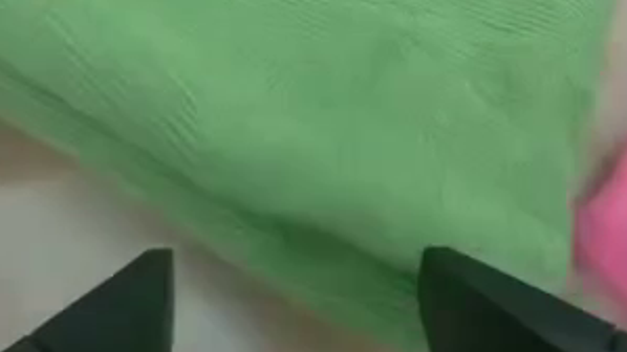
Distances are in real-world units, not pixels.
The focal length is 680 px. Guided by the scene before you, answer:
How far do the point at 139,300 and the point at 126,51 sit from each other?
65 millimetres

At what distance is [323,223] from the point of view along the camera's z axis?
14.1 centimetres

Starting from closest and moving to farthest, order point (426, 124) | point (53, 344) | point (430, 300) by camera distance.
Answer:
1. point (53, 344)
2. point (430, 300)
3. point (426, 124)

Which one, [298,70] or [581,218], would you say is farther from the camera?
[581,218]

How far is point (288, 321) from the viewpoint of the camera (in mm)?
167

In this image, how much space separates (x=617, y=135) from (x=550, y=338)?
0.151 m

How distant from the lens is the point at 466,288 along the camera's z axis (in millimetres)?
92

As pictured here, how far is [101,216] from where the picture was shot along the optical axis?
6.38 inches

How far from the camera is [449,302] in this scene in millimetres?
97

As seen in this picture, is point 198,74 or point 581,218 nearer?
point 198,74

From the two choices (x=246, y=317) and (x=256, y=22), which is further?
(x=246, y=317)

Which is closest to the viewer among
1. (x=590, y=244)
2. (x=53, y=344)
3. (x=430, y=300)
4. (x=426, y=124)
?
(x=53, y=344)

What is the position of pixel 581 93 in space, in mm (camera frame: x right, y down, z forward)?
(65, -20, 174)

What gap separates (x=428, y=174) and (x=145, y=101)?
6.1cm

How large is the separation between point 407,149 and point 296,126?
0.083 ft

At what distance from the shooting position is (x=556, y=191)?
164 millimetres

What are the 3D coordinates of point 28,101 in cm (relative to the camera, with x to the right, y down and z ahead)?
(-6.3, -1.6, 14.4)

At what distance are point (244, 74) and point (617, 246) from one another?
11.3cm

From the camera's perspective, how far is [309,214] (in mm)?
140

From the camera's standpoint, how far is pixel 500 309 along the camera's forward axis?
84 mm

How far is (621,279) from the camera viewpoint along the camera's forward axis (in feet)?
0.611

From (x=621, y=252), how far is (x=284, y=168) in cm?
10.3

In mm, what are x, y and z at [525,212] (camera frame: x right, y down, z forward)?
(46, 8, 157)
